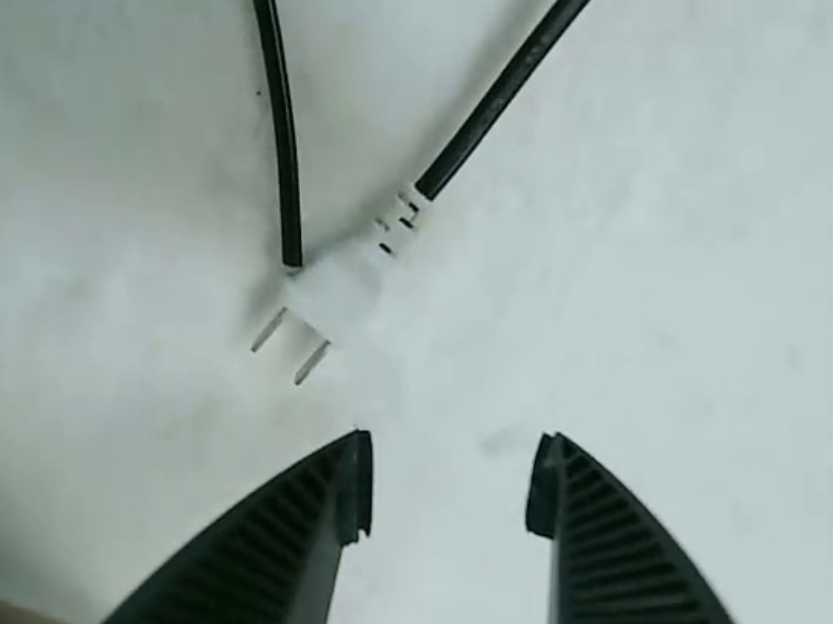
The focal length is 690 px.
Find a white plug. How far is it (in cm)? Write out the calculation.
Position in the image: (335, 292)
Edges: (315, 255), (377, 303)
Apparent size = sqrt((377 - 315)^2 + (303 - 255)^2) = 78 px
Physical size: about 1.9 cm
Distance = focal length * physical size / apparent size = 690 * 1.9 / 78 = 16.8 cm
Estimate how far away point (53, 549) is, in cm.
18.8
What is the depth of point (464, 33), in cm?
14.8
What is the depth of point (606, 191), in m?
0.162
